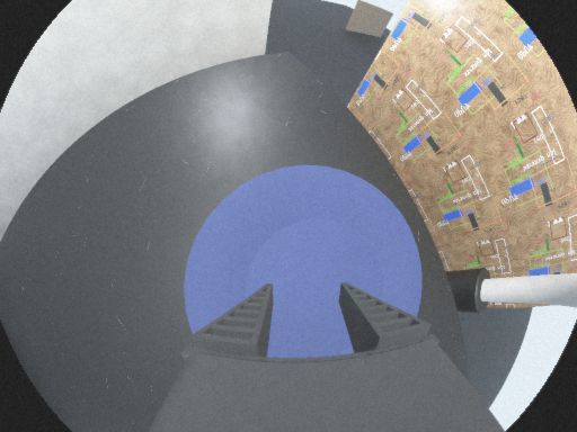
depth of the plate at pixel (302, 255)
The depth at the plate at pixel (302, 255) is 7.3 in.
What's the distance between the plate at pixel (302, 255) and the point at (469, 216)?
Measured in 3D, the distance from the plate at pixel (302, 255) to the point at (469, 216) is 21.7 in.
Give an estimate of the distance between the point at (242, 97) and the point at (166, 114).
The point at (242, 97) and the point at (166, 114) are 4.5 in apart.
